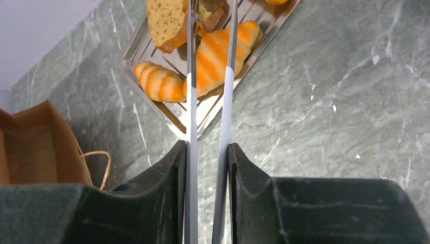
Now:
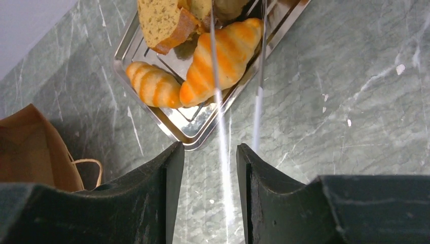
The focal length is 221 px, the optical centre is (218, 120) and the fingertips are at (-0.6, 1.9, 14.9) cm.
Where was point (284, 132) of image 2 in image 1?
[276, 119]
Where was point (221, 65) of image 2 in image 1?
[222, 61]
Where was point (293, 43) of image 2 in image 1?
[284, 41]
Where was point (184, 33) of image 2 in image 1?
[188, 33]
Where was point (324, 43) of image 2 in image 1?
[310, 40]
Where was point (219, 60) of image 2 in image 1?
[220, 56]
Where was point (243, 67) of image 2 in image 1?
[241, 63]
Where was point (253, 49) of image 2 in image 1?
[250, 47]
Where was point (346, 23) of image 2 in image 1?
[328, 22]
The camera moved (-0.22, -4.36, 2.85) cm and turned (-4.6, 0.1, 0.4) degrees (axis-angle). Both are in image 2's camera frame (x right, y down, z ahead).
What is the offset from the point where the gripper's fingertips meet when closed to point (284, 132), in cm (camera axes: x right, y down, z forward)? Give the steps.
Same point in image 1: (276, 119)
Lens distortion: small
With the camera's turn undone = (276, 119) rotated by (4.6, -0.1, -0.4) degrees = (276, 101)
Shift in y = 101 - 132 = -31 px
Pixels from centre = 101 - 120 = -19 px
Depth = (focal length * move down - pixels from centre * move ahead) / shift = (221 * (-4.36) - (-19) * 2.85) / (-31) = (-963.56 - (-54.15)) / (-31) = -909.41 / (-31) = 29.3 cm
Right of the camera = (x - centre x) * depth / focal length = (284 - 218) * 29.3 / 221 = 8.8 cm
Down from the camera = (y - centre y) * depth / focal length = (132 - 120) * 29.3 / 221 = 1.6 cm
From the fingertips = (right, down, depth) - fingertips = (8.8, 1.6, 29.3) - (-0.6, 1.9, 14.9) = (9.4, -0.3, 14.4) cm
If I closed now, would that point be between the fingertips? no
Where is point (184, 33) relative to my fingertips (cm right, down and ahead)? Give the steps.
Same point in image 1: (188, 33)
Lens distortion: small
With the camera's turn undone = (188, 33) rotated by (4.6, -0.1, -0.4) degrees = (186, 12)
Shift in y = 12 - 33 = -21 px
Pixels from centre = 12 - 120 = -108 px
Depth = (focal length * move down - pixels from centre * move ahead) / shift = (221 * (-4.36) - (-108) * 2.85) / (-21) = (-963.56 - (-307.8)) / (-21) = -655.76 / (-21) = 31.2 cm
Right of the camera ≈ -4.9 cm
Down from the camera ≈ -12.4 cm
From the fingertips = (right, down, depth) - fingertips = (-4.9, -12.4, 31.2) - (-0.6, 1.9, 14.9) = (-4.3, -14.3, 16.3) cm
If I closed now, would that point be between the fingertips? no
